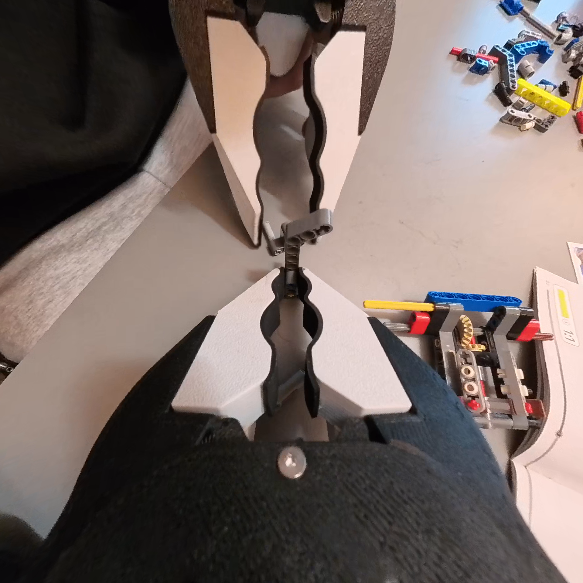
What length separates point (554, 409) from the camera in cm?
13.1

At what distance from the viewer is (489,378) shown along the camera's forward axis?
137mm

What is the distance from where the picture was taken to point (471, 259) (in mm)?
178

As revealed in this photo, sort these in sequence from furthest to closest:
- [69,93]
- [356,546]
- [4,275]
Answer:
[4,275] → [69,93] → [356,546]

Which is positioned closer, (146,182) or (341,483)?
(341,483)

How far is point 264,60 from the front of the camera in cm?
11.1

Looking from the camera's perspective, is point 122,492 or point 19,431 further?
point 19,431

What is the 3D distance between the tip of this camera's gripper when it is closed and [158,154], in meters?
0.20

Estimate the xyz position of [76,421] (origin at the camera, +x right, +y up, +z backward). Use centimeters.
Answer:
(-11.2, -6.7, -12.7)

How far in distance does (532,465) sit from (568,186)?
224 mm

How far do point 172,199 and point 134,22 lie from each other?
0.18 m

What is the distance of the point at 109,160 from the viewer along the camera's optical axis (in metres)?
0.18

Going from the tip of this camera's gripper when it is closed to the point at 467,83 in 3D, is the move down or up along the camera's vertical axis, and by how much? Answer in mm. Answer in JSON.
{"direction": "up", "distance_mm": 188}

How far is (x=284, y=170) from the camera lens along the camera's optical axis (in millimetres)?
189

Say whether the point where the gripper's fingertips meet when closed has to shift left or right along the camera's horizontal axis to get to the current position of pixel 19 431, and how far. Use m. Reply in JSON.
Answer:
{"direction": "left", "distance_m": 0.137}

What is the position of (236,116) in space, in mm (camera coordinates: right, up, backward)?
(-27, 85, -119)

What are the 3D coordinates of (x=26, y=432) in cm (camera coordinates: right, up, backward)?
(-13.4, -7.1, -12.4)

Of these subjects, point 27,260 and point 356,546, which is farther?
point 27,260

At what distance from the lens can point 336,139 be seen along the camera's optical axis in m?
0.13

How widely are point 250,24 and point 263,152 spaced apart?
0.275 ft

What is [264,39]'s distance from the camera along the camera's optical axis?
0.13m

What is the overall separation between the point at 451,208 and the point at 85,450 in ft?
0.92

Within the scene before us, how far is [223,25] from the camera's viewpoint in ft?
0.34

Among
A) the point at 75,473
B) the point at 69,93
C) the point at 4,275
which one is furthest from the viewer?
the point at 4,275

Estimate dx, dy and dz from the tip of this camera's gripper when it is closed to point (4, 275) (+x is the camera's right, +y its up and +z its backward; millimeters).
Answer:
(-230, -2, -43)

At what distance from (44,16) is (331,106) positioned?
198mm

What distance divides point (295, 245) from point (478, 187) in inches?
7.13
